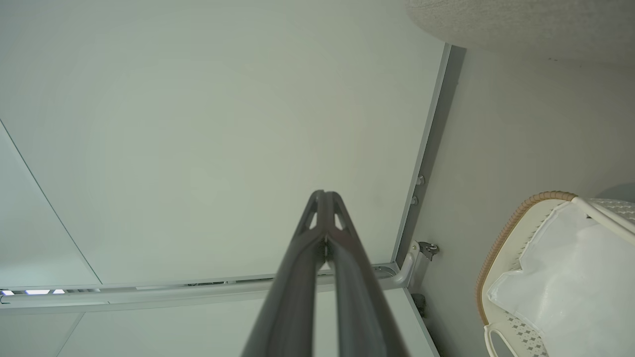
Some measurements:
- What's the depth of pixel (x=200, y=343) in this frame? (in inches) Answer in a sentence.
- I'd say 28.7 inches.
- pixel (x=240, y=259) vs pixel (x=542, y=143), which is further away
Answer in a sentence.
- Pixel (x=240, y=259) lies farther out.
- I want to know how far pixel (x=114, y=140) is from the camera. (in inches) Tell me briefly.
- Close to 24.7 inches.
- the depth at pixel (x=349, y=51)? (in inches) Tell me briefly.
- Somewhere near 23.7 inches.
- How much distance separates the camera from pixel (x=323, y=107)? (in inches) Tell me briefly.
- Estimated at 26.2 inches.
